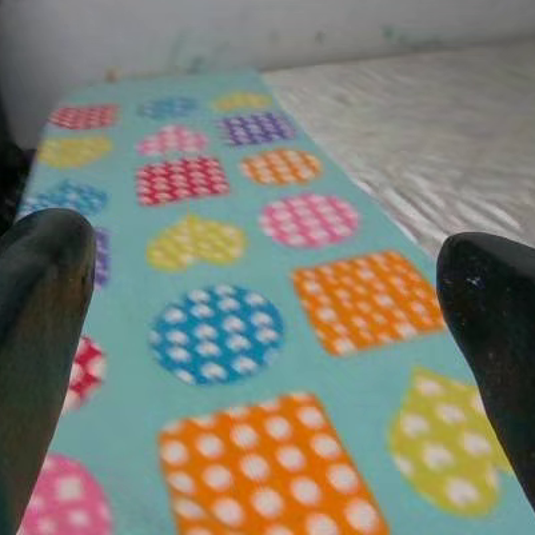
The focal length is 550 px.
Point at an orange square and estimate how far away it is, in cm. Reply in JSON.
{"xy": [266, 468], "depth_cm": 40.0}
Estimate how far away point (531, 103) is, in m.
1.028
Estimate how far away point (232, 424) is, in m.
0.438
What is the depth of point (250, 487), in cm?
38.8
